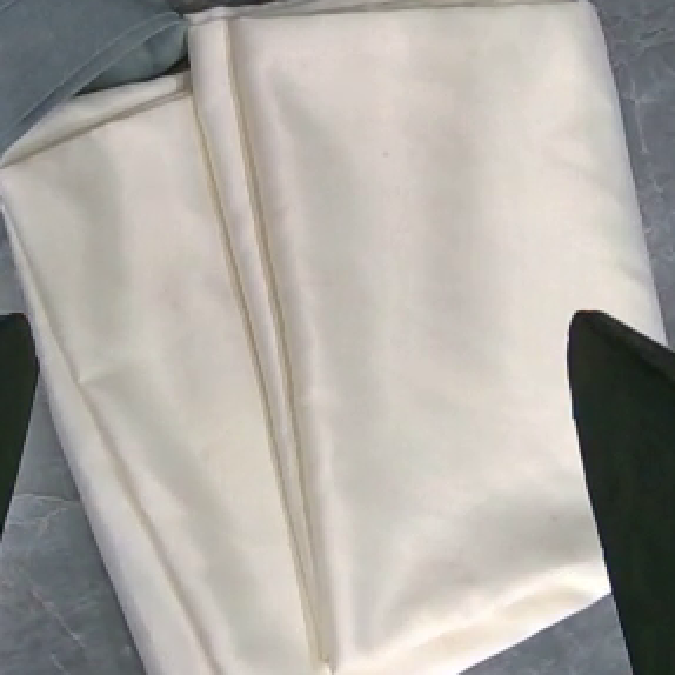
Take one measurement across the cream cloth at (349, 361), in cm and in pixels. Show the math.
Physical size: about 22.3 cm
Endpoints: (62, 433), (651, 286)
Size in the image = sqrt((651 - 62)^2 + (433 - 286)^2) = 607 px
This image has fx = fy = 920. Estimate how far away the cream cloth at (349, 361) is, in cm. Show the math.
Depth = focal length * physical size / size in the image = 920 * 22.3 / 607 = 33.8 cm
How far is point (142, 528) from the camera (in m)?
0.302
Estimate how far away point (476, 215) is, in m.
0.335
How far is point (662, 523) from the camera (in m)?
0.109
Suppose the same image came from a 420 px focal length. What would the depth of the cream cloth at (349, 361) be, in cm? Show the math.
Depth = focal length * physical size / size in the image = 420 * 22.3 / 607 = 15.4 cm
